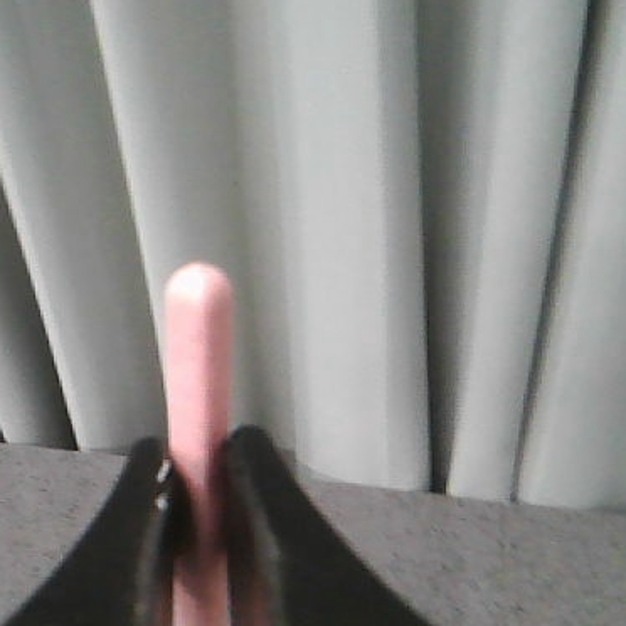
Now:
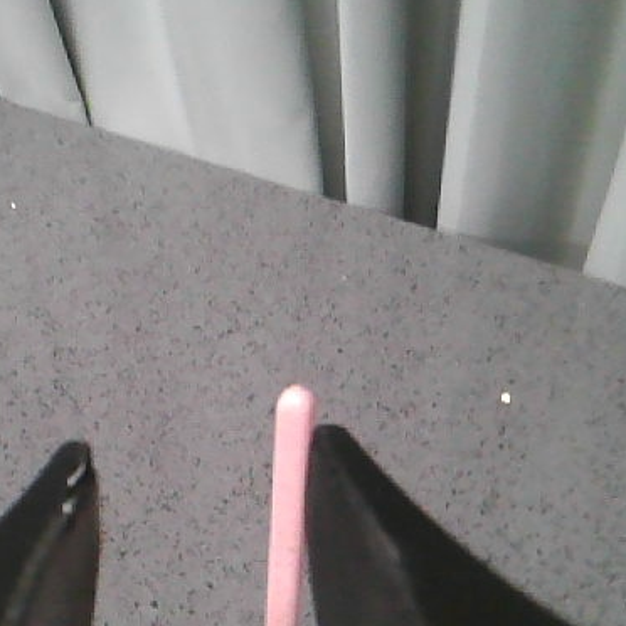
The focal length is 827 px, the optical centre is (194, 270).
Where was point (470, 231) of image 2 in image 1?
[95, 445]
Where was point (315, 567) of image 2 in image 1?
on the gripper
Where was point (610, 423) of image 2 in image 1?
hidden
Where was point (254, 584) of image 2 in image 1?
out of view
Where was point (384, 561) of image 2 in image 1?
on the gripper
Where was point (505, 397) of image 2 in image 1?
hidden
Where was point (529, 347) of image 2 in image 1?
hidden
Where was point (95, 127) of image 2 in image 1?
out of view
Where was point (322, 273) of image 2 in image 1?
out of view
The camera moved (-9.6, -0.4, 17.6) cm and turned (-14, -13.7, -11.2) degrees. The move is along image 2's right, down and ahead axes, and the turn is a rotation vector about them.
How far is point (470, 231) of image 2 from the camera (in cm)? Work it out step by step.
In image 1: (95, 445)
Lens distortion: small
Corrected for the turn = (95, 445) rotated by (14, 13.7, 11.2) degrees = (282, 238)
Shift in x = 282 - 470 = -188 px
Pixels from centre = 282 - 194 = 88 px
Depth = (focal length * move right - pixels from centre * move ahead) / shift = (827 * (-9.6) - 88 * 17.6) / (-188) = (-7939.2 - 1548.8) / (-188) = -9488 / (-188) = 50.5 cm
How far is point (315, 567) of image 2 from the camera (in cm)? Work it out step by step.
In image 1: it moves with the camera, so can't triangulate
Estimated depth: about 10.6 cm
